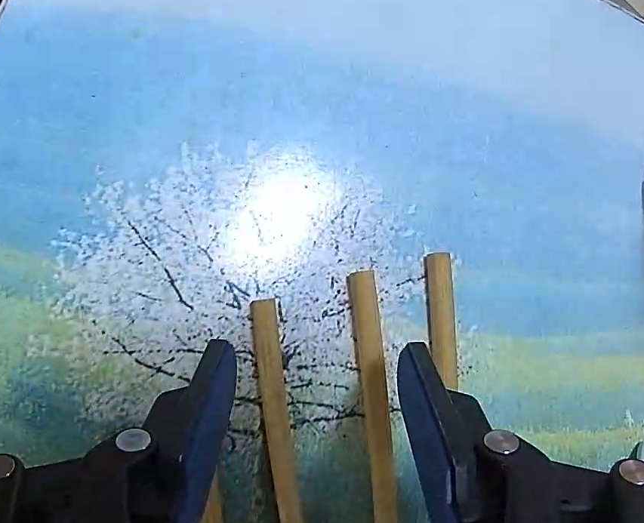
Estimate depth: point column 364, row 414. Reply in plain English. Roughly 14.3 centimetres from the viewpoint.
Please verify whether the lens is less than 30 centimetres from point column 278, row 127. Return a boolean. true
I'd like to know the distance between the table at pixel column 232, row 34 and point column 364, row 414. Reply in plain English. The distance is about 13.8 centimetres.
which one is more distant point column 492, row 303 or point column 322, row 518
Reply in plain English. Point column 492, row 303 sits farther back.
